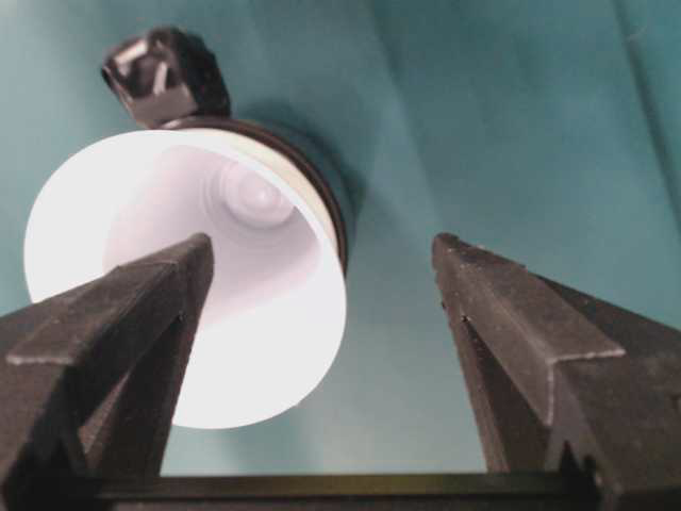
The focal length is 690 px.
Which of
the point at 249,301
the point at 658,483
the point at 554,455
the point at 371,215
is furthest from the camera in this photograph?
the point at 371,215

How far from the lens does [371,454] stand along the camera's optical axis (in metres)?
0.29

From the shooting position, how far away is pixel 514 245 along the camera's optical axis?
262mm

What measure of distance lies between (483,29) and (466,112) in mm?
29

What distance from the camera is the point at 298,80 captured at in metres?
0.25

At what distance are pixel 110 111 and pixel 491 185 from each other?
0.14 m

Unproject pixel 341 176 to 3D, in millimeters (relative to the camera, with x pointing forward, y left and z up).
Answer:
(260, -2, 33)

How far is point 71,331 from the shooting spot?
97 millimetres

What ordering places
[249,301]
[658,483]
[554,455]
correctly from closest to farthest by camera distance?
[658,483]
[554,455]
[249,301]

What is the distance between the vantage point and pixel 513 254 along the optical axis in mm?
262

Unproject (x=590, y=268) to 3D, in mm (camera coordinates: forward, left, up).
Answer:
(262, -96, -2)

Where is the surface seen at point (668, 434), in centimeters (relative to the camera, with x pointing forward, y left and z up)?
(7.6, -3.7, -1.9)

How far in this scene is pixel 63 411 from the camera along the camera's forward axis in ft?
0.28

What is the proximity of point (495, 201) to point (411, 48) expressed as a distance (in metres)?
0.06

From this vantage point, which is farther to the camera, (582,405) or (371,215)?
(371,215)

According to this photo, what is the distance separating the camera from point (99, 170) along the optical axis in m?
0.18

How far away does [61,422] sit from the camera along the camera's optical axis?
3.32 inches

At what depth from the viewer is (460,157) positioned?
10.04 inches

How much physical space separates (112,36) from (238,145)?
11.3 cm

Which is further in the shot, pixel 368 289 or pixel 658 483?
pixel 368 289

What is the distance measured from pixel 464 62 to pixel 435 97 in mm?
16

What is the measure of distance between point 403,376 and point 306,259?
0.08 m

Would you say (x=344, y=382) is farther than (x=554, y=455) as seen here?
Yes
